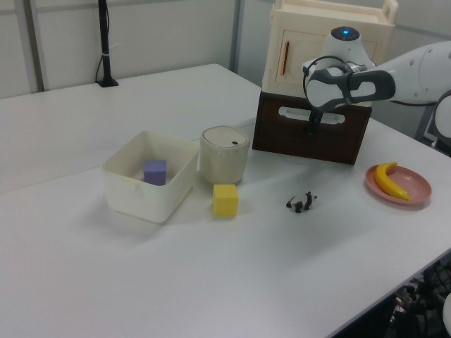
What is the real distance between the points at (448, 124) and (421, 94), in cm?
16.3
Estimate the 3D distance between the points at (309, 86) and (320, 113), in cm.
20.9
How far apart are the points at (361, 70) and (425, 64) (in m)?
0.233
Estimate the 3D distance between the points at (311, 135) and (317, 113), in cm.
8.8
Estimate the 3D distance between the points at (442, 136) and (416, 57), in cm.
19.2
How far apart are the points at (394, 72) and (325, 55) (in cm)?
26.4
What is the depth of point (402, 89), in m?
0.835
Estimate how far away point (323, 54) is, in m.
1.070
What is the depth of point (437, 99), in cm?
80.3
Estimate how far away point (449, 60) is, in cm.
73.8
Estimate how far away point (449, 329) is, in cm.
66.9
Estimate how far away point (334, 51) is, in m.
1.038
